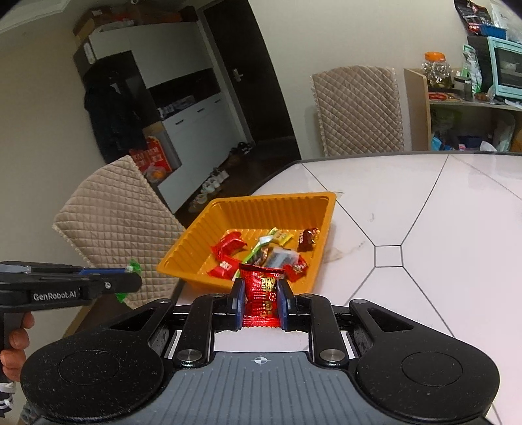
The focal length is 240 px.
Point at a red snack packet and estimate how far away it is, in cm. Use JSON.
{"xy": [231, 242], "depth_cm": 45.0}
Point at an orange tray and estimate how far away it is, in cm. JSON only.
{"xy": [253, 216], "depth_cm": 49.6}
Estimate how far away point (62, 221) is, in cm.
64.4
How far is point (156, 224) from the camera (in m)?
0.95
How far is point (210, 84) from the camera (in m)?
2.69
